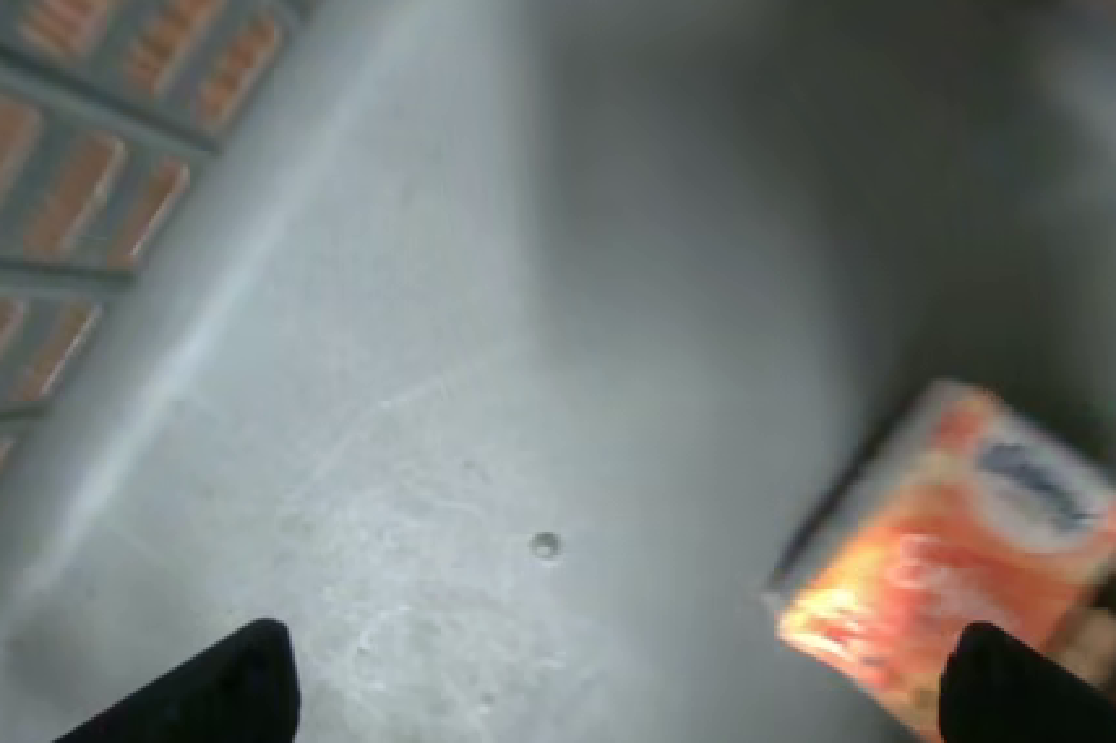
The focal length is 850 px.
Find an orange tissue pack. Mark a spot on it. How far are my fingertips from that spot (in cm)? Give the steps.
Where the fingertips would meet: pixel (606, 671), depth ≈ 9.5 cm
Orange tissue pack: pixel (976, 535), depth ≈ 18.6 cm
Forward = object depth − fingertip depth = 18.6 − 9.5 = 9.1 cm
Right of the fingertips ≈ 8.1 cm
Down from the fingertips ≈ 0.2 cm
Distance = √(forward² + right² + down²) = √(9.1² + 8.1² + 0.2²) = 12.2 cm
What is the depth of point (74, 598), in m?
0.211
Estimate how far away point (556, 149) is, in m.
0.204
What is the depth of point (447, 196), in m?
0.204
